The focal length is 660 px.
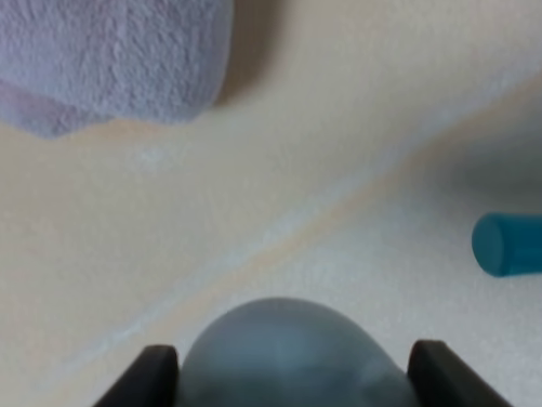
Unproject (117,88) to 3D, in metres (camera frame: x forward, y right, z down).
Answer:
(0.186, -0.043, -0.032)

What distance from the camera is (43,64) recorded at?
17.2 centimetres

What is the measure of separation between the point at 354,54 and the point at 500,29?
55 millimetres

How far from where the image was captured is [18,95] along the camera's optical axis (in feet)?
0.629

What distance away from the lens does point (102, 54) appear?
0.582ft

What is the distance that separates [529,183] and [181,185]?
138mm

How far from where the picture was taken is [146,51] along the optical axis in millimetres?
187

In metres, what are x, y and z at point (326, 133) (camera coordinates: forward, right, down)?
(0.262, 0.022, -0.028)

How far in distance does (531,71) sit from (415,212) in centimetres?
6.8

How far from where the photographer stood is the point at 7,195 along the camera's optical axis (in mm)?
273

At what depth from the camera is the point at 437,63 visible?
0.255 m

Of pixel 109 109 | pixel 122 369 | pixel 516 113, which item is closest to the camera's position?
pixel 109 109

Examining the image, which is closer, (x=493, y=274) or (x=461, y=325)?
(x=493, y=274)

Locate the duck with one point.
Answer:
[290,383]

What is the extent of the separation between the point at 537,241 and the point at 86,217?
0.174 metres

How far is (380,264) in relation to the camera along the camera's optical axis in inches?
10.69

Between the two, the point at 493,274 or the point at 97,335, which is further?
the point at 97,335

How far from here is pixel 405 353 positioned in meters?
0.278
